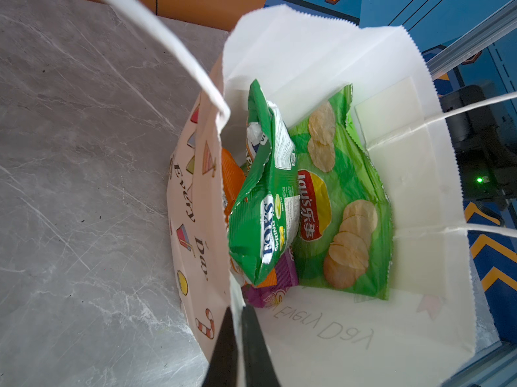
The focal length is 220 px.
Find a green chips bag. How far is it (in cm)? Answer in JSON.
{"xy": [343, 242], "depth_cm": 21.4}
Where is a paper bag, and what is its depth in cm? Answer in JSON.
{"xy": [299, 44], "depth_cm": 14.3}
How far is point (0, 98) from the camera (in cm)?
29.6
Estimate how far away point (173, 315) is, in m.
0.305
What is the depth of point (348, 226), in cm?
21.0
